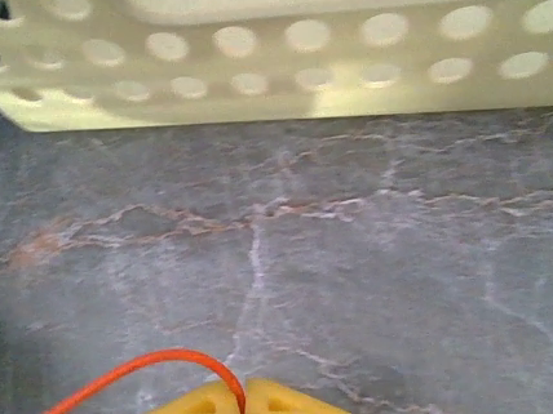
### If I'm looking through this camera, how far away is point (535, 236) (centimeters)?
11.7

### Range to point (388, 159) (centimeters)?
12.9

### From the camera's viewpoint, is point (119, 1) closer in than point (314, 261)? Yes or no?
yes

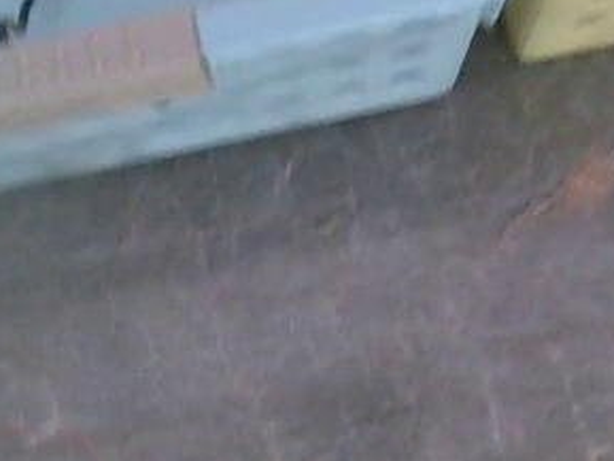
### If I'm looking through this camera, how far away is point (368, 143) (centimeters)?
22.9

### Range to point (130, 147) (centimeters)?
21.3

### From the camera's viewpoint, is point (192, 105) closer in than point (109, 298)? Yes or no?
yes

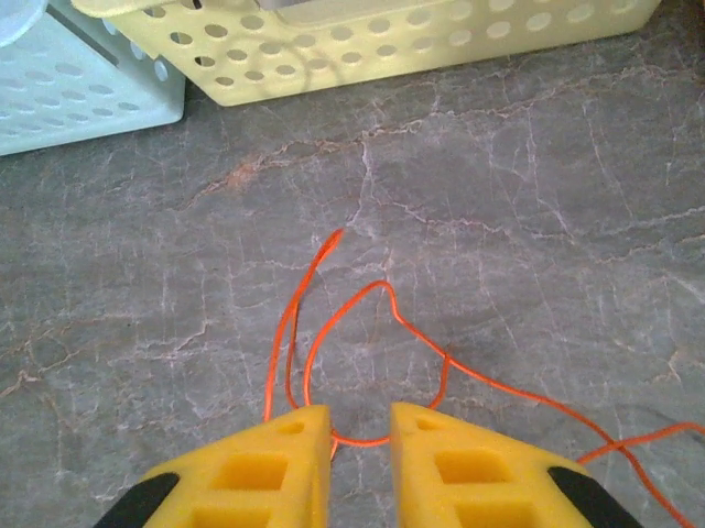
### If I'm looking through this camera, how far away is point (632, 74) (centimeters)?
17.1

### Range to point (148, 398) (centimeters)?
19.5

### From the camera's viewpoint, is point (245, 238) closer in than point (376, 477)? Yes or no?
no

